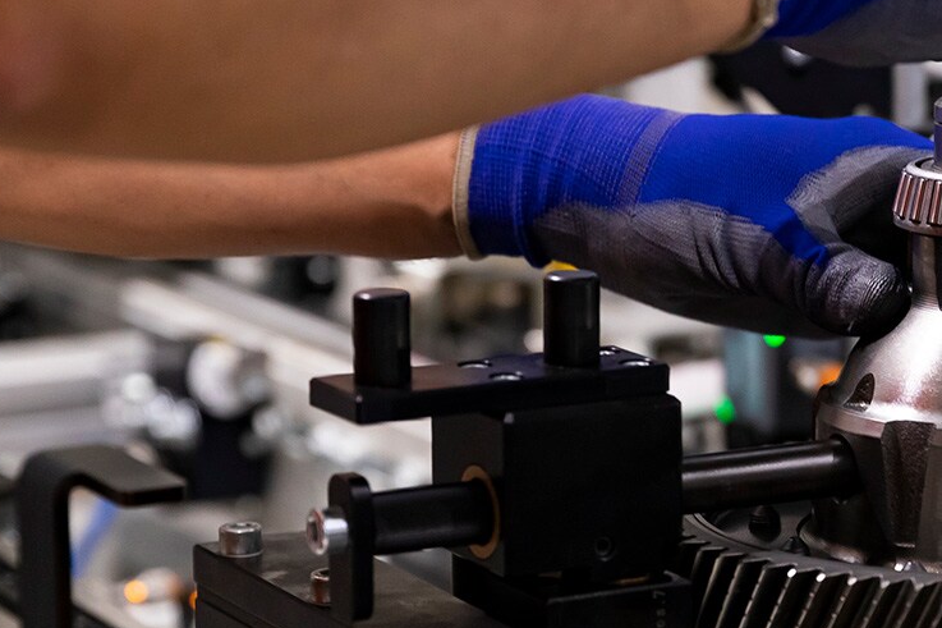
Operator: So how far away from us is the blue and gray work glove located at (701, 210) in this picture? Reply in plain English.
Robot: Judging by eye, the blue and gray work glove located at (701, 210) is 4.3 ft from the camera.
